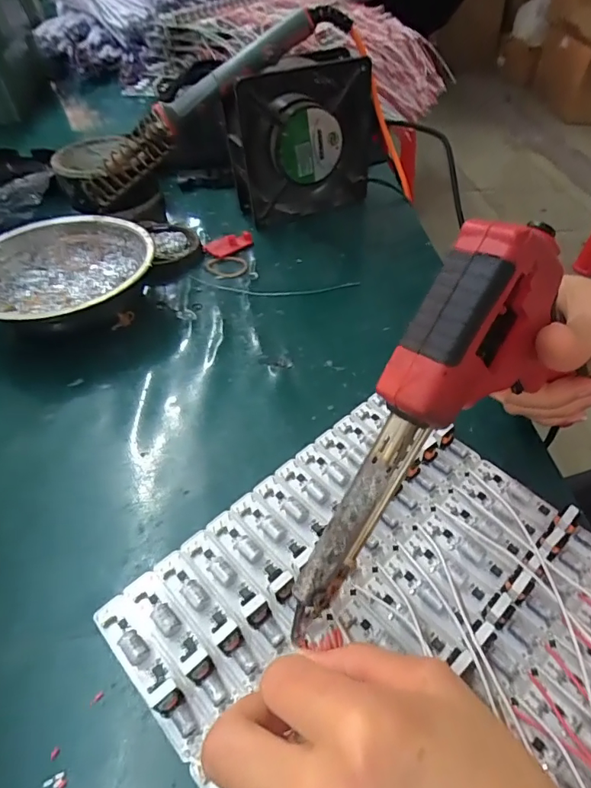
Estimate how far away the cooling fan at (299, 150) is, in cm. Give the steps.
Edge pixels: (299, 56), (299, 217)
Real size ≈ 14.3 cm
Size in pixels = 217 − 56 = 161 px
Focal length ≈ 480 px
Distance = focal length × real size / size in pixels = 480 × 14.3 / 161 = 42.6 cm
